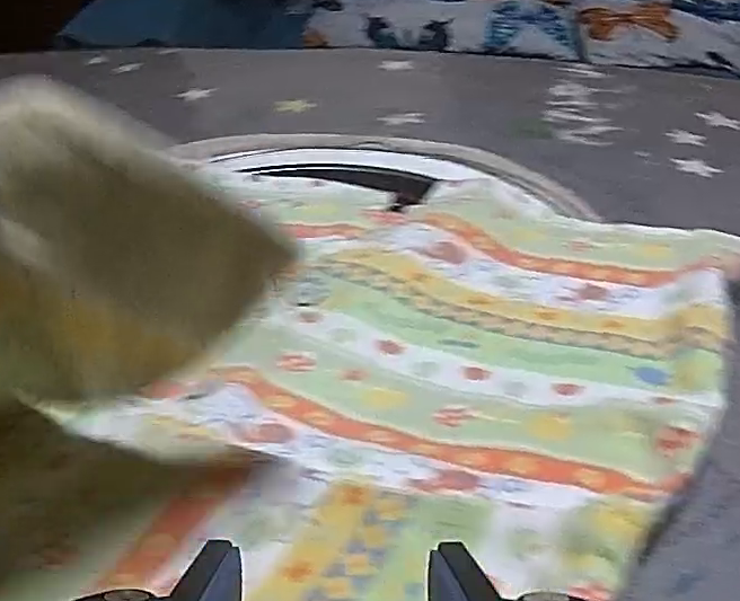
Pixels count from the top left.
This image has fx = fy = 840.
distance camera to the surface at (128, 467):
9.3 in
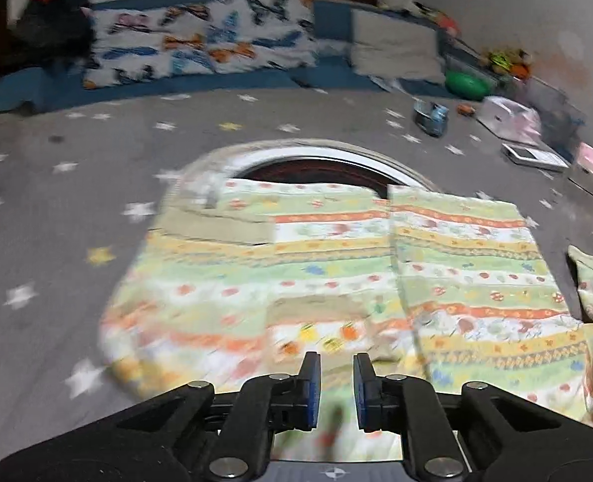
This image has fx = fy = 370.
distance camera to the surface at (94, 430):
2.5 in
